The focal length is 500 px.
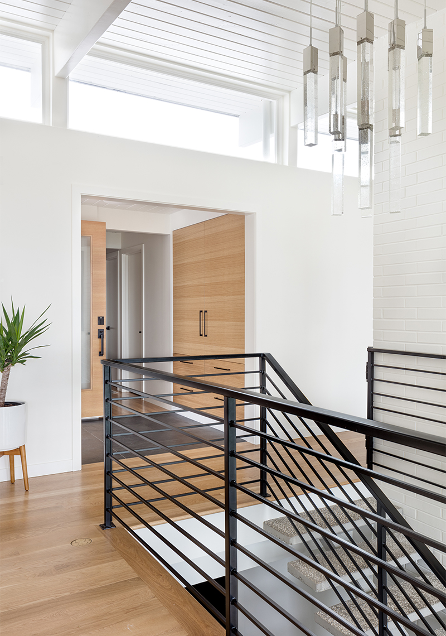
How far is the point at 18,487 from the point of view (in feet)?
10.8

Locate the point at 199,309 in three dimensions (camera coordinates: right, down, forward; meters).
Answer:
(-0.26, -0.09, 5.39)

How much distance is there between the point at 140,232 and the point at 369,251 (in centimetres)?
274

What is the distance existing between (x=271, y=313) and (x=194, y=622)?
9.68 feet

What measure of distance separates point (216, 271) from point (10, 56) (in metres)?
2.53

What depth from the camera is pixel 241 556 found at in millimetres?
3197

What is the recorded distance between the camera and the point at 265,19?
132 inches

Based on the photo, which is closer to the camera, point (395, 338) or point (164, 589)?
point (164, 589)

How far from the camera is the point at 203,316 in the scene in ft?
17.4

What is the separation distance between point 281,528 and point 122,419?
2.89 metres

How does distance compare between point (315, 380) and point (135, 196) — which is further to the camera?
point (315, 380)

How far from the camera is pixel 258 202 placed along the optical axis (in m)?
4.41

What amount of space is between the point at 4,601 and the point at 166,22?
11.3 ft

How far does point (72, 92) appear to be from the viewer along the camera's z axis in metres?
3.76

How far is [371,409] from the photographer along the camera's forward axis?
3.50 meters

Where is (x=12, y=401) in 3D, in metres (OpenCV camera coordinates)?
(-1.44, 0.57, 3.43)

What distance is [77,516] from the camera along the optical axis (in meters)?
2.79

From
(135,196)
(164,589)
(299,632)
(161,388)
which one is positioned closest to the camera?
(164,589)

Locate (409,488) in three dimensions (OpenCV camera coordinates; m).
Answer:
(0.35, 0.32, 0.93)

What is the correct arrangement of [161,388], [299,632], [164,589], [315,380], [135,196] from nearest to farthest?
[164,589] < [299,632] < [135,196] < [315,380] < [161,388]

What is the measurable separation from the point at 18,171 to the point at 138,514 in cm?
239

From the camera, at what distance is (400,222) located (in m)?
3.30

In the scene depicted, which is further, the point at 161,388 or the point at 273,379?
the point at 161,388
